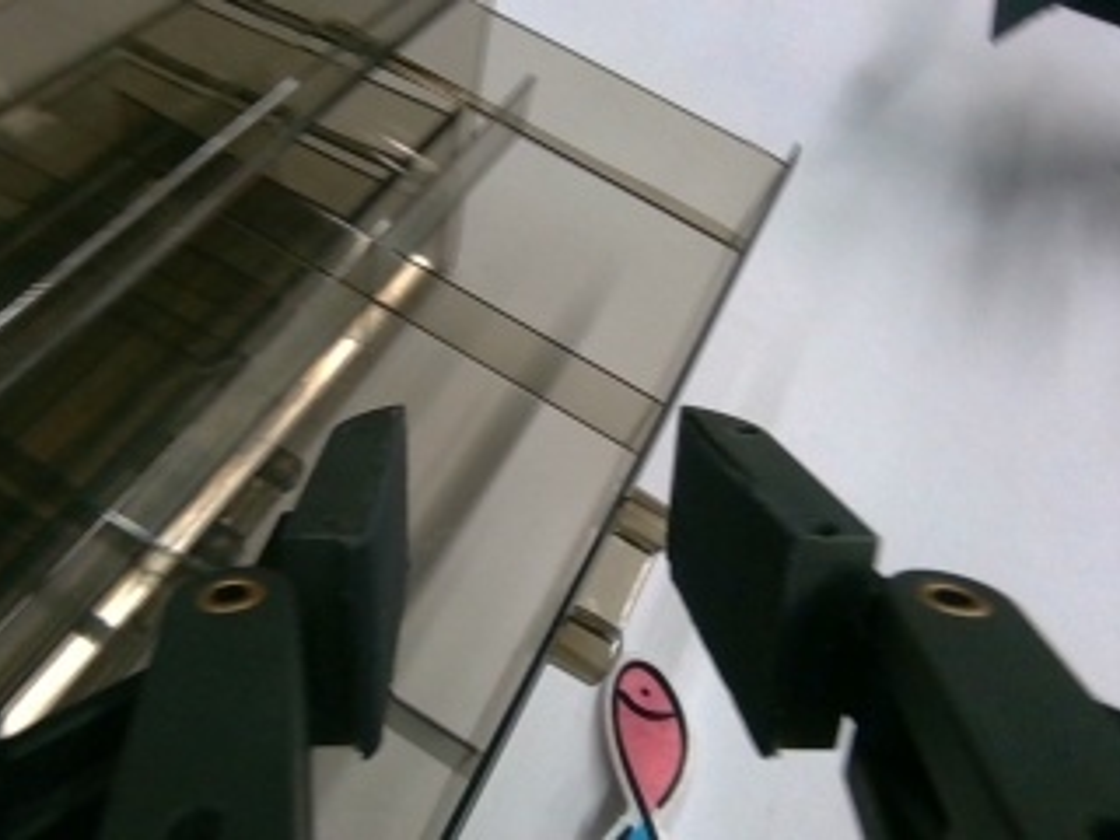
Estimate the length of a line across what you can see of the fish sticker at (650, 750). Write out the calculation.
Physical span ≈ 2.0 cm
Opposite edges: (610, 750), (687, 750)
Span in pixels = 687 - 610 = 77 px
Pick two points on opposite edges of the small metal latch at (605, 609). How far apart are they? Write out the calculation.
Physical span ≈ 3.3 cm
Opposite edges: (574, 672), (660, 500)
Span in pixels = sqrt((660 - 574)^2 + (672 - 500)^2) = 192 px
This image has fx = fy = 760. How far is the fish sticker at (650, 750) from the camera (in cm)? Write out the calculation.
Distance = focal length * physical span / span in pixels = 760 * 2.0 / 77 = 19.7 cm
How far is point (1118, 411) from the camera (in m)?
0.279
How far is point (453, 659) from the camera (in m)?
0.196
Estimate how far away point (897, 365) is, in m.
0.276
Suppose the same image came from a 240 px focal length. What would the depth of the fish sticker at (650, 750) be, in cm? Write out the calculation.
Distance = focal length * physical span / span in pixels = 240 * 2.0 / 77 = 6.2 cm
